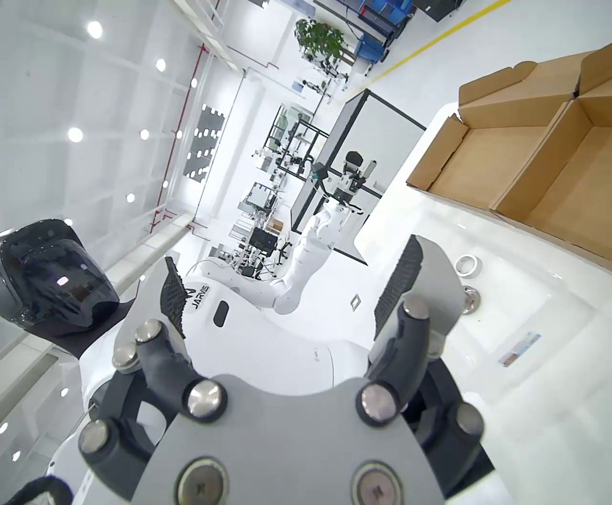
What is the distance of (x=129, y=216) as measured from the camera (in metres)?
4.954

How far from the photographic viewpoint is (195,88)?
16.578 ft

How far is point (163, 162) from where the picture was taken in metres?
5.217

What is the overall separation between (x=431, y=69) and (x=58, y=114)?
15.016ft

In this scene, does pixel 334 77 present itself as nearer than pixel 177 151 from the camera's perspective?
Yes

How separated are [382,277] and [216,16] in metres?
6.130

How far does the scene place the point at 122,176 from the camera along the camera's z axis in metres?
4.301

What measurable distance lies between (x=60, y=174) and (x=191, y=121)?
3034mm

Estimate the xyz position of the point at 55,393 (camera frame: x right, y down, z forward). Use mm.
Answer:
(-3857, 2403, 3459)

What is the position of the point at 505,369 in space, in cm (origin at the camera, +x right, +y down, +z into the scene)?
(32.1, 18.7, 31.9)

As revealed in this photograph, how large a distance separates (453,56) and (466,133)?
239.3 cm

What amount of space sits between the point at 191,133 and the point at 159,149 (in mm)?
929

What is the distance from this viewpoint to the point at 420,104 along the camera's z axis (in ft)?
7.700

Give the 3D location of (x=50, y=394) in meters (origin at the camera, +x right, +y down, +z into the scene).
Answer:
(-3.895, 2.395, 3.408)

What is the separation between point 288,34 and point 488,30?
4.589 metres

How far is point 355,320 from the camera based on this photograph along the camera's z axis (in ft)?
6.905

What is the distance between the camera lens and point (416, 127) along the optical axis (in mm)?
1047

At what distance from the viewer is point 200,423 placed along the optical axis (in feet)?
0.175

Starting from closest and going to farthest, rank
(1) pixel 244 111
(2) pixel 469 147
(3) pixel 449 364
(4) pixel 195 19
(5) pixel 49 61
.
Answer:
(3) pixel 449 364, (2) pixel 469 147, (5) pixel 49 61, (4) pixel 195 19, (1) pixel 244 111

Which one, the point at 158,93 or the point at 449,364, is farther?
the point at 158,93

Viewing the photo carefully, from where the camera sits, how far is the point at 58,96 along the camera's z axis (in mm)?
2640

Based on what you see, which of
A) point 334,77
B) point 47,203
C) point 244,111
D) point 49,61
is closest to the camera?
point 49,61

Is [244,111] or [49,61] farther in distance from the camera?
[244,111]
